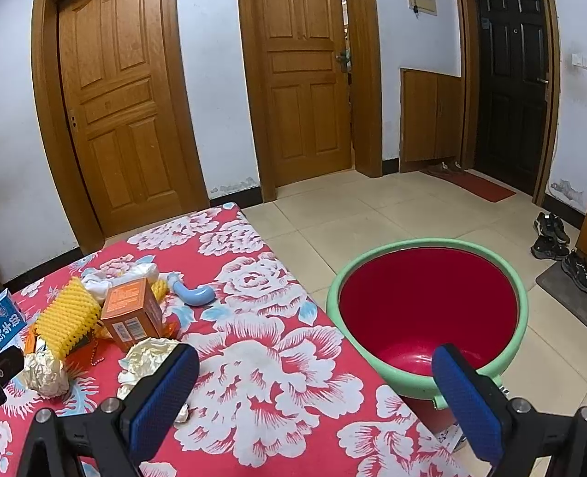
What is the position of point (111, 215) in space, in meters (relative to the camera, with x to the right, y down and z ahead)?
(-1.339, -0.201, 1.773)

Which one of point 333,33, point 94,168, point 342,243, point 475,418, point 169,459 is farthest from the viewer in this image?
point 333,33

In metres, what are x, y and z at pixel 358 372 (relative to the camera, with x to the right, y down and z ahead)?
(0.050, 0.104, 0.198)

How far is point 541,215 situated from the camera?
4.002 feet

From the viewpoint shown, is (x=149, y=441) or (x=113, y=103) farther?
(x=113, y=103)

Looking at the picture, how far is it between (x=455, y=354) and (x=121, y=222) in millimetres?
2196

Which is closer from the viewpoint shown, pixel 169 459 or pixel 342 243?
pixel 169 459

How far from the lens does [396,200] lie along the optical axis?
69.30 inches

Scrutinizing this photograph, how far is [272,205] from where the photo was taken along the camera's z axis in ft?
6.139

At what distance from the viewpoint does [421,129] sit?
2055mm

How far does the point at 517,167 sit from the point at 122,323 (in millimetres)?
2671

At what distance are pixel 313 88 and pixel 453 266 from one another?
1.946 metres

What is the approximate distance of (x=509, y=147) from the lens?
1.817 meters

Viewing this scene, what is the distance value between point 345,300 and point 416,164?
222.2 centimetres

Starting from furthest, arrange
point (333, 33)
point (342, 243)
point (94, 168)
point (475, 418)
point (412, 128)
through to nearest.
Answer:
point (412, 128) > point (333, 33) > point (94, 168) > point (342, 243) > point (475, 418)

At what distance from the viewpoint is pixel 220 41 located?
4.369 feet

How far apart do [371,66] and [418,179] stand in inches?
37.79

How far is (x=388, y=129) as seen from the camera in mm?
2005

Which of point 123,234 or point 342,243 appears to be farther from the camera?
point 123,234

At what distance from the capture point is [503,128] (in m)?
1.806

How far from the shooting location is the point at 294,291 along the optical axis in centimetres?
29.1

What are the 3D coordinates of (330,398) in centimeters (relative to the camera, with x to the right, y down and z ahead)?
(2.6, 11.7, 18.2)

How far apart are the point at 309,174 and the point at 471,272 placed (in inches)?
77.27
